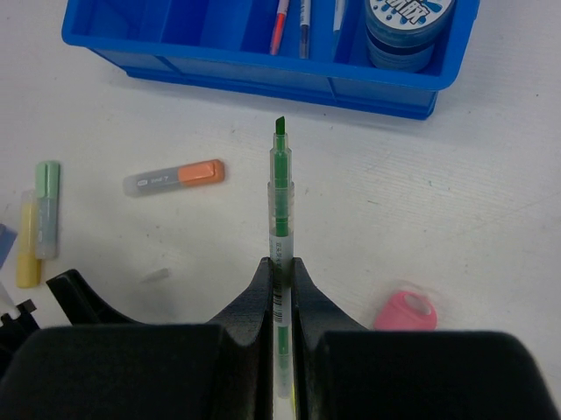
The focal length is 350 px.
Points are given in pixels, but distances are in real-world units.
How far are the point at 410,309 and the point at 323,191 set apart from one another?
0.130 m

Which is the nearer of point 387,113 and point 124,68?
point 387,113

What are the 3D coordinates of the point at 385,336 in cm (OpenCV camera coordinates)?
(0.9, 1.2, 3.3)

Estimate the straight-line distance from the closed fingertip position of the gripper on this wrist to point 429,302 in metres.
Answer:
0.190

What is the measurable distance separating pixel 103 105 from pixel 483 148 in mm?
409

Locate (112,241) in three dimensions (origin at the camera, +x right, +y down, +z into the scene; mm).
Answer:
(-200, 29, 392)

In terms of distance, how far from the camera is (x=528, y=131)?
288mm

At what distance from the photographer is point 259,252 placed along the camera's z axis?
1.132 ft

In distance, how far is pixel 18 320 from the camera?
0.230 meters

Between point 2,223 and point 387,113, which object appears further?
point 2,223

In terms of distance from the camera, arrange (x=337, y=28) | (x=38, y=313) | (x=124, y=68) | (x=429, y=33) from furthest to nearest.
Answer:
(x=38, y=313) → (x=124, y=68) → (x=337, y=28) → (x=429, y=33)

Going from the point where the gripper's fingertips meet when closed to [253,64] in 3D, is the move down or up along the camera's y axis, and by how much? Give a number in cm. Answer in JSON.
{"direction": "up", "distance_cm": 13.5}

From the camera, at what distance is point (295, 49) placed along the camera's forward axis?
0.340 m

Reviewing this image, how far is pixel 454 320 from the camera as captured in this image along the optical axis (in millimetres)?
295

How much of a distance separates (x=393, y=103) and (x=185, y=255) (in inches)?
9.98

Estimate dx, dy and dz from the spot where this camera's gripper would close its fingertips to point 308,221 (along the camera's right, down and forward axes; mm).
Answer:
(21, -12, 184)

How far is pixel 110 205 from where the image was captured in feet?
1.297

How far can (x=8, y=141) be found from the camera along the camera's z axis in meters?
0.443

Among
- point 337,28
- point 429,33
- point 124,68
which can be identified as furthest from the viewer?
point 124,68

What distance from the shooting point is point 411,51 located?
0.266 meters

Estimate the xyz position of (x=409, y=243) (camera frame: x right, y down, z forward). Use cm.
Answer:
(11.0, 2.5, 30.8)

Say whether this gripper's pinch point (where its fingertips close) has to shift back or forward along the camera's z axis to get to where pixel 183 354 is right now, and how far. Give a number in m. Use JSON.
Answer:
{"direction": "back", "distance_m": 0.117}

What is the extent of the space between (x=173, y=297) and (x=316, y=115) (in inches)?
9.48

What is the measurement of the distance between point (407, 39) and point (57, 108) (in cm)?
41.2

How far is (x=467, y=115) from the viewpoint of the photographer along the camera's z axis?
0.301 metres

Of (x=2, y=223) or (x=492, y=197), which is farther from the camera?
(x=2, y=223)

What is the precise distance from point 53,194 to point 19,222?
0.072 metres
